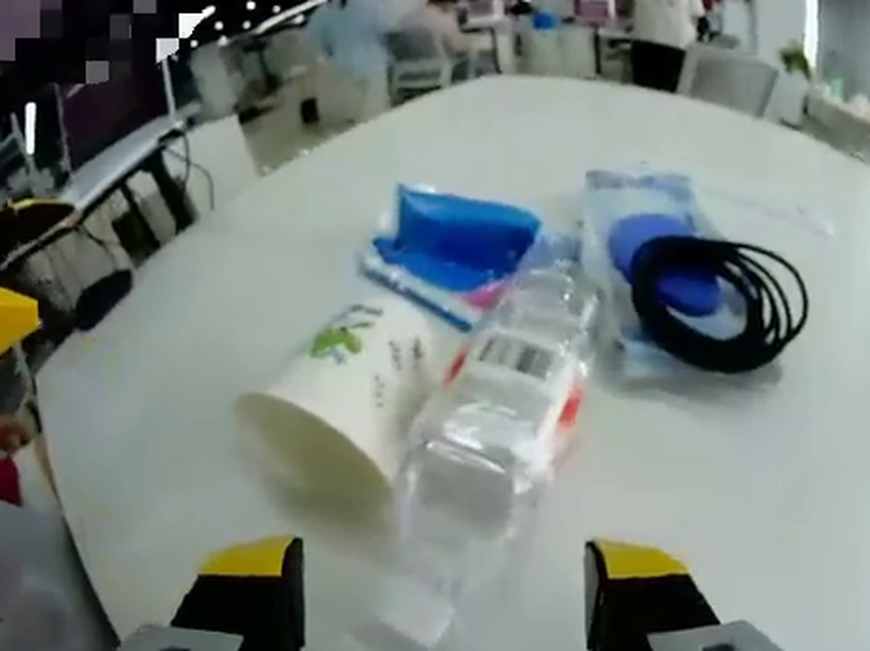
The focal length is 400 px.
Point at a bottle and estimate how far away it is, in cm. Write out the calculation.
Pixel: (486, 440)
Endpoints: (419, 416), (550, 473)
Size in the image = sqrt((550 - 419)^2 + (473 - 416)^2) = 143 px
Physical size: about 4.9 cm
Distance = focal length * physical size / size in the image = 400 * 4.9 / 143 = 13.7 cm
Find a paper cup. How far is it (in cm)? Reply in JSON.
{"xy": [326, 431], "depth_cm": 13.0}
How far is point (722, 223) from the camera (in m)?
0.277
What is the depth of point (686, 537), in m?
0.133
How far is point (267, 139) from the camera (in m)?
3.821
